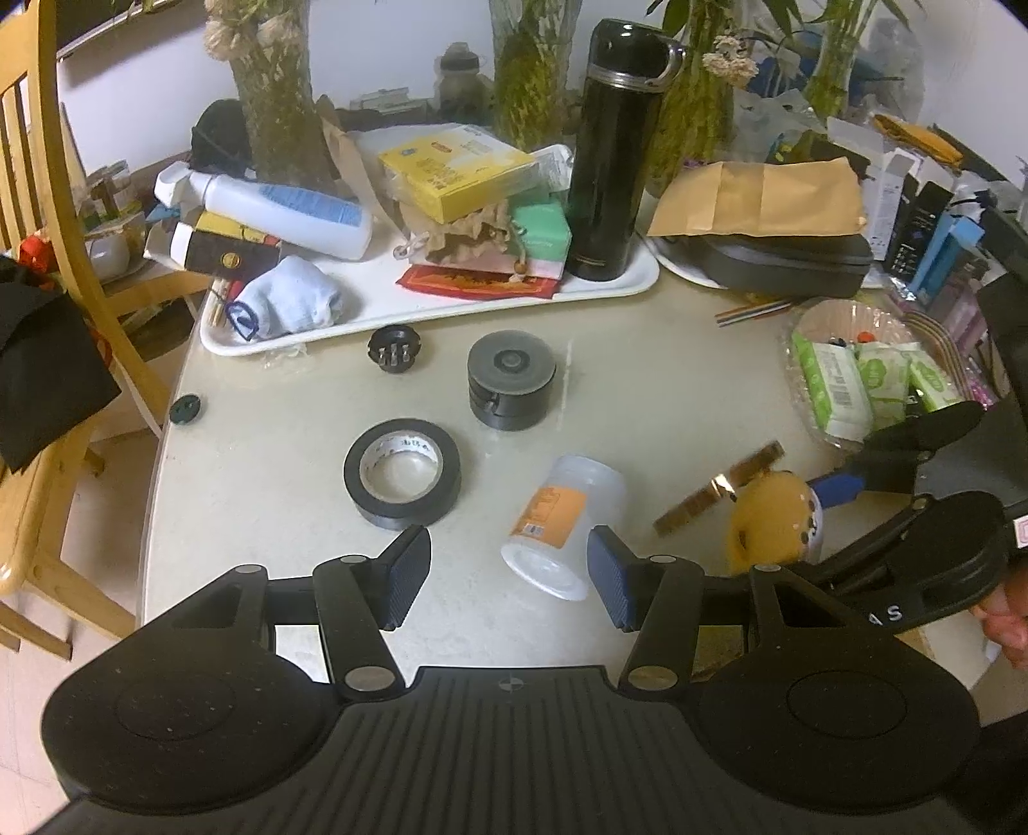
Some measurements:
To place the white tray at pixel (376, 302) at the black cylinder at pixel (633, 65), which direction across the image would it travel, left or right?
right
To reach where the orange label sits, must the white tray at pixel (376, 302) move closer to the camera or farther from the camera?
closer
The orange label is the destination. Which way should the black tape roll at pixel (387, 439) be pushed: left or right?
right
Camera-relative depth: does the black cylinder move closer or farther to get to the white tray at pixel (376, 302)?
farther
